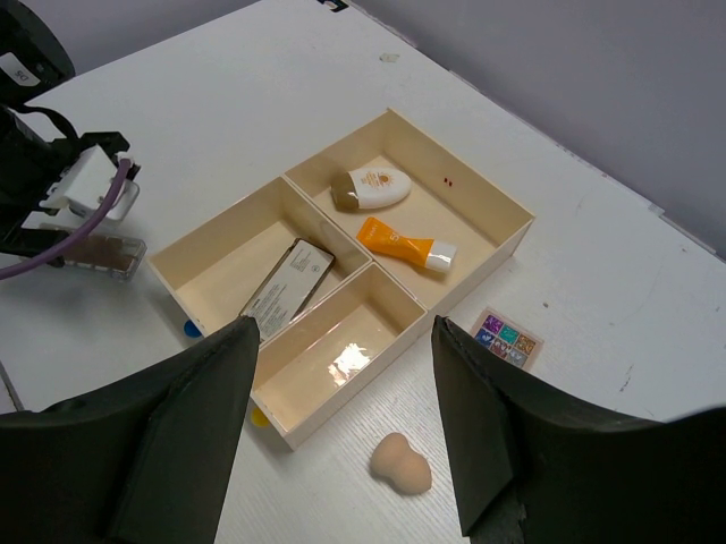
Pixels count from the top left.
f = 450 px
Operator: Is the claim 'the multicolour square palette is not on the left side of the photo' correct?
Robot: yes
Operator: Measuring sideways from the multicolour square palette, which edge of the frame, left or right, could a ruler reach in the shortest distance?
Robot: right
